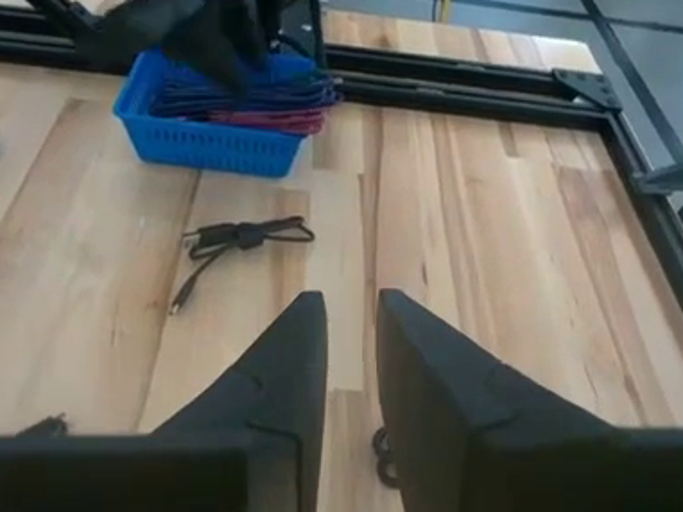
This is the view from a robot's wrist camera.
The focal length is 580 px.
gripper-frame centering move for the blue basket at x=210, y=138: left 3 inches / down 2 inches
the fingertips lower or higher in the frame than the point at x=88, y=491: higher
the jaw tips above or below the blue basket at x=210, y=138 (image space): below
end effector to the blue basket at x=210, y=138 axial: 14 inches
